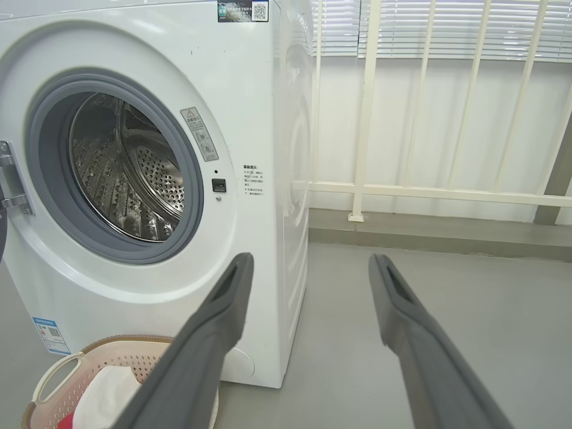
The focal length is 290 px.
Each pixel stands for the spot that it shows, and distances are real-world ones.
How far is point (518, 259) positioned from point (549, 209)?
0.429 meters

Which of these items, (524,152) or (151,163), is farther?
(524,152)

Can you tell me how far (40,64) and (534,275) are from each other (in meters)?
1.592

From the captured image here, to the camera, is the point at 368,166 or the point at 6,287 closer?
the point at 6,287

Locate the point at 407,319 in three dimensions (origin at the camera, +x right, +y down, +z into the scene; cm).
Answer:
(3.2, 2.8, 7.4)

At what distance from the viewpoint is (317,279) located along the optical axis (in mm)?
1105

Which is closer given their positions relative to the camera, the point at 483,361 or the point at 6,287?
the point at 483,361

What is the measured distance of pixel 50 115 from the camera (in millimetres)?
537

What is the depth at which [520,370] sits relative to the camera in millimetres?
674

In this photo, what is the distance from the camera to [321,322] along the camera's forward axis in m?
0.871

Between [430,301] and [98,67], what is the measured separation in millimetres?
1063

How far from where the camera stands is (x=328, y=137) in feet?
4.747

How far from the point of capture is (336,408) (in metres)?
0.603

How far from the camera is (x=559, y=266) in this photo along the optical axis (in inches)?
45.07

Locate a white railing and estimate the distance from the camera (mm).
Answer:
[457, 195], 1336 mm

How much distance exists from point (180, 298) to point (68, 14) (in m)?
0.490

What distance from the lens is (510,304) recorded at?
0.925m

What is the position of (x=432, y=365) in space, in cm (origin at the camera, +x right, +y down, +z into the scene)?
(3.3, 3.4, 6.1)
